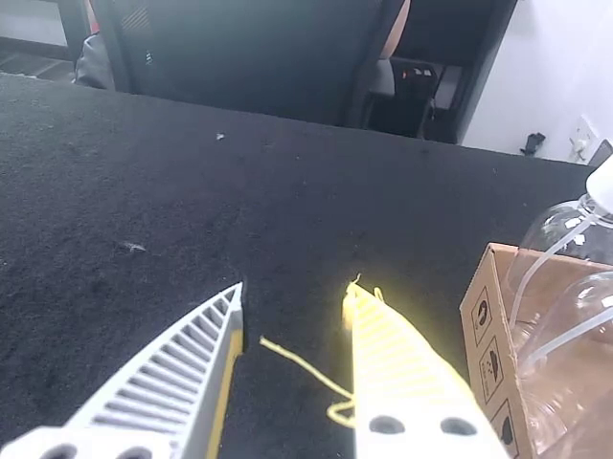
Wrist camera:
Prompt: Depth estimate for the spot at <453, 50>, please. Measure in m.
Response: 1.166 metres

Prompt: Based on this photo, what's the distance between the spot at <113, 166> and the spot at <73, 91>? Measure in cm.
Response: 14.5 centimetres

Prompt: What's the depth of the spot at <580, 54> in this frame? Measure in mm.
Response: 1240 millimetres

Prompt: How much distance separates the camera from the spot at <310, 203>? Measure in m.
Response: 0.317 metres

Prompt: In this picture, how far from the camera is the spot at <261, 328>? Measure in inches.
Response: 9.0 inches

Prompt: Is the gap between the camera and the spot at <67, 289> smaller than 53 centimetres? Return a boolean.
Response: true

